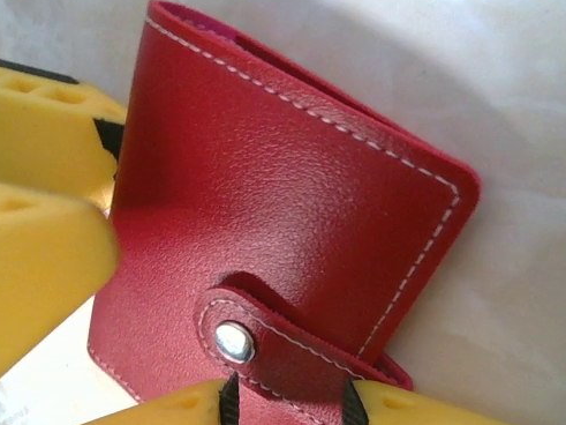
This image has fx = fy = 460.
Relative to where the jaws point in the wrist view, the red cover seen at (278, 209) is 39 millimeters up.
The lateral move that lines the hand up with the red cover seen at (278, 209) is 3 millimeters to the left.
Measured along the approach axis, the fingertips are short of the red cover seen at (278, 209) by 9 millimeters.
